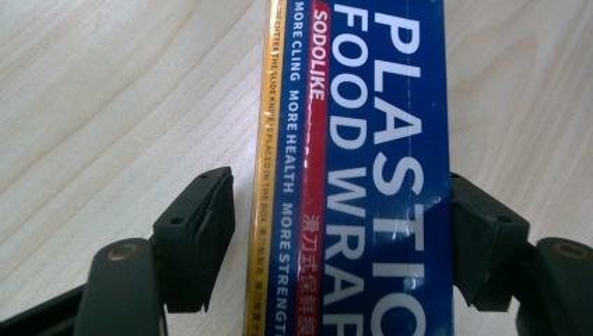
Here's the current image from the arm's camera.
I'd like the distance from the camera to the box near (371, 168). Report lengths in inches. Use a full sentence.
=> The box near (371, 168) appears at a camera distance of 3.4 in.
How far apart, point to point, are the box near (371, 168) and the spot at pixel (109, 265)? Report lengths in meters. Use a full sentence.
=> The distance separating the box near (371, 168) and the spot at pixel (109, 265) is roughly 0.067 m.
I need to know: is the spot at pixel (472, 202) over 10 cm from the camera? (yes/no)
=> no
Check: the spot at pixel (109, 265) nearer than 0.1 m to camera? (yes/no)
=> yes
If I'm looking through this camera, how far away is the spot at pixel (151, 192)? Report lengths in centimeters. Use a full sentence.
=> The spot at pixel (151, 192) lies at roughly 11.8 cm from the camera.
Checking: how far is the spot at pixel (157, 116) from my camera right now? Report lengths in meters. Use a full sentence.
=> From the lens, the spot at pixel (157, 116) is about 0.123 m away.
